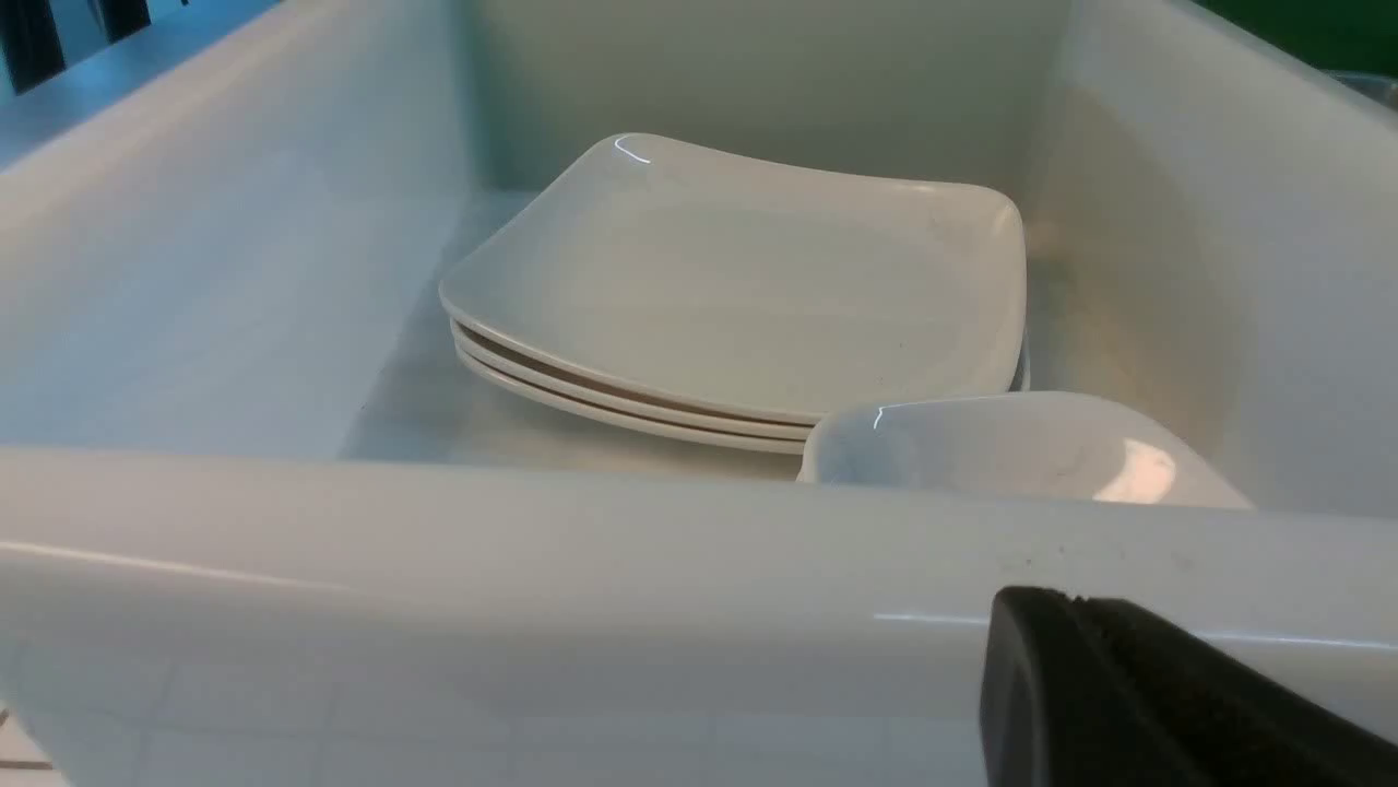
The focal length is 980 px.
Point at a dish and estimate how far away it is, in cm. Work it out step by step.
Location: (749, 288)
Edges: (484, 243), (1023, 327)
Span in pixels = √((1023 − 484)² + (327 − 243)²) = 546 px
Real span ≈ 22.5 cm
Distance from the camera = focal length × real span / span in pixels = 980 × 22.5 / 546 = 40.4 cm
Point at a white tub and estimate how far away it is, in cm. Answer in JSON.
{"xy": [298, 619], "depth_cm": 12.1}
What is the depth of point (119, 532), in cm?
12.2
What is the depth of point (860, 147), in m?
0.530
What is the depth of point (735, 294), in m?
0.416
